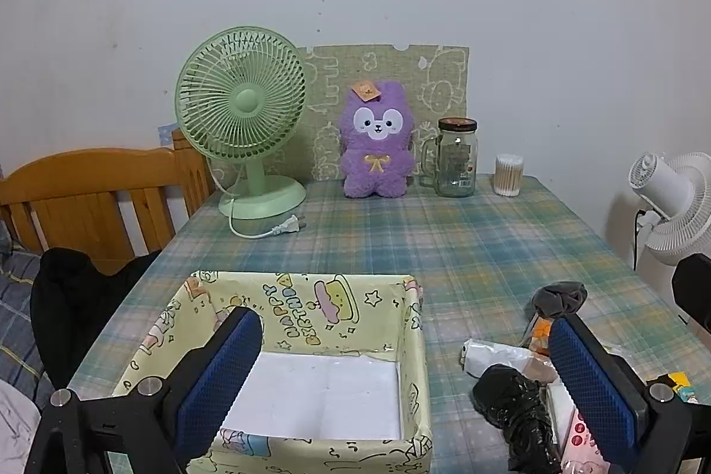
Suppose the green desk fan at pixel (242,117) gets bumped rightward in the photo. Does that move it toward the centre?
Yes.
Suppose a hand passes sideways just in front of the lens, blocking the green desk fan at pixel (242,117) earlier than the purple plush at pixel (377,146). From which side, right or left, did it enter?
Left.
Hooking the cotton-swab tub at pixel (508,175) and towing it leftward across the picture would take it which way, toward the centre or away from the centre?
Toward the centre.
